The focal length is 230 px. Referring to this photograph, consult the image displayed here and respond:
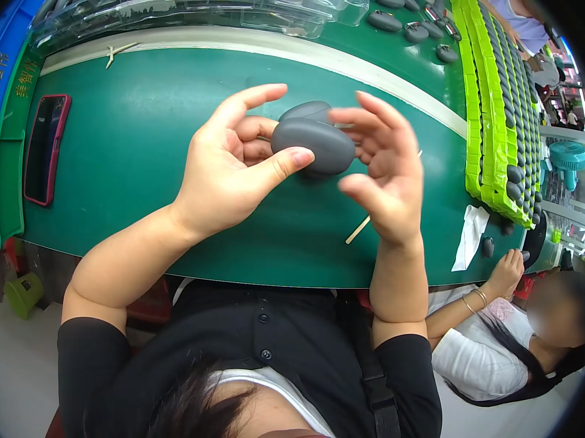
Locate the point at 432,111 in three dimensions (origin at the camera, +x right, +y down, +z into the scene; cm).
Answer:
(24.3, -18.3, 29.6)

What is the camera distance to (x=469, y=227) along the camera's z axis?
37.0 centimetres

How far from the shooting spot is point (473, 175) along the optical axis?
318 mm

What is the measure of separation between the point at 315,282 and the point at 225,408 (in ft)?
0.673

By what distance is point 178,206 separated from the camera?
0.162 m

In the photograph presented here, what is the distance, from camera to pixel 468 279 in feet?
1.440

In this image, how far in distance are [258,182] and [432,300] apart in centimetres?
61.2

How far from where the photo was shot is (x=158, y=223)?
16.3 cm

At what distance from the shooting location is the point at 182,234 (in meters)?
0.163

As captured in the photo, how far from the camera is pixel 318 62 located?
24.1 cm

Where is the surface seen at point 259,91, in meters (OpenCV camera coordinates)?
(-0.023, -0.095, 0.147)

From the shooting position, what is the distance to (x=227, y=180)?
0.146 metres

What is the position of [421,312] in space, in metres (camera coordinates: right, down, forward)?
(0.198, 0.137, 0.276)

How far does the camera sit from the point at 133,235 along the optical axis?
16.7 cm
